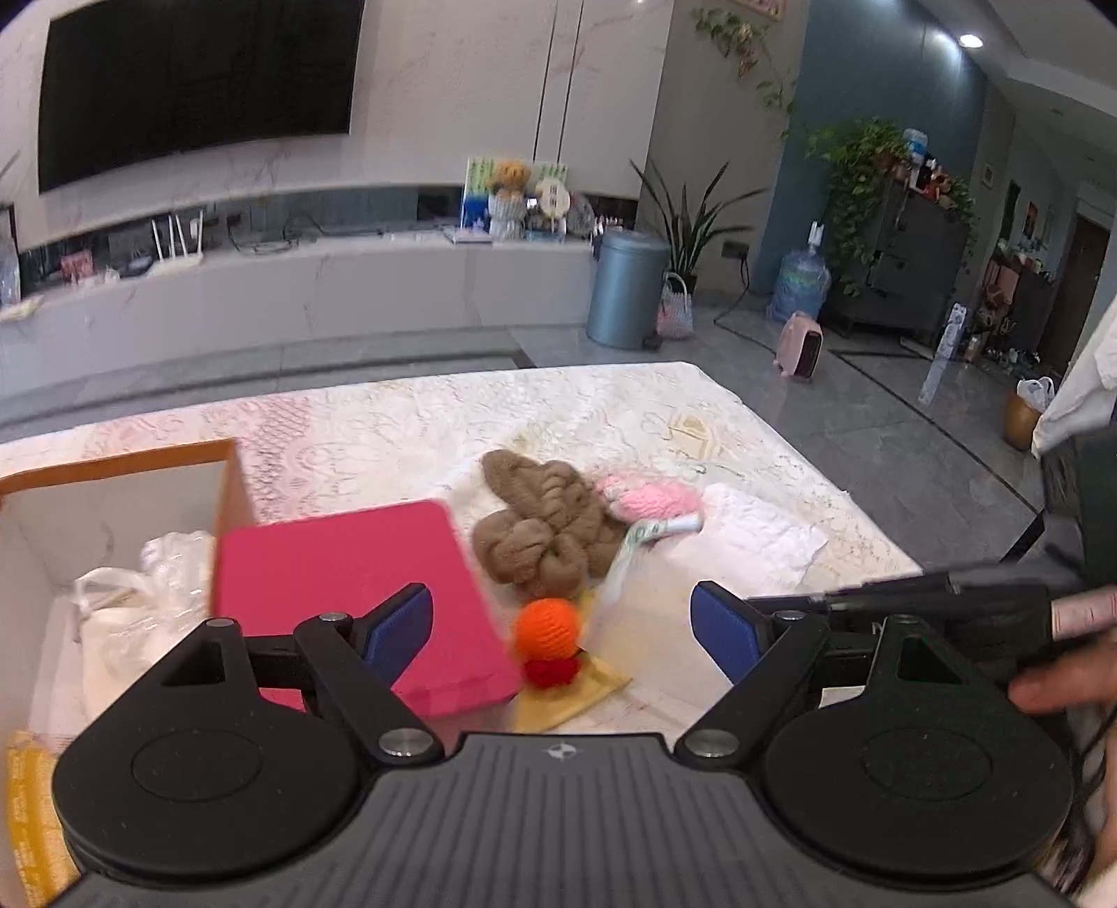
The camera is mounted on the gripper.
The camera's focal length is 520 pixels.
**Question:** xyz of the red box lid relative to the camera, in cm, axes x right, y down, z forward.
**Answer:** (-12.4, 4.8, 20.5)

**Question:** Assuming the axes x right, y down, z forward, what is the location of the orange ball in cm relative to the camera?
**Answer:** (-0.7, 9.5, 30.3)

